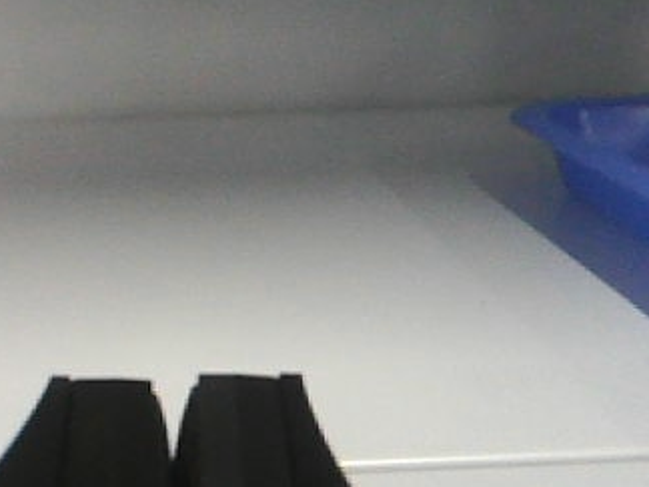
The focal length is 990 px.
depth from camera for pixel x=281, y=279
0.323 metres
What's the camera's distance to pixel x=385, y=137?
0.509 metres
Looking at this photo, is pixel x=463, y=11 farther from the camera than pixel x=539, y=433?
Yes
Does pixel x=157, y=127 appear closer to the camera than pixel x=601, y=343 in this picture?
No
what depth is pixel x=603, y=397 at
0.256 metres
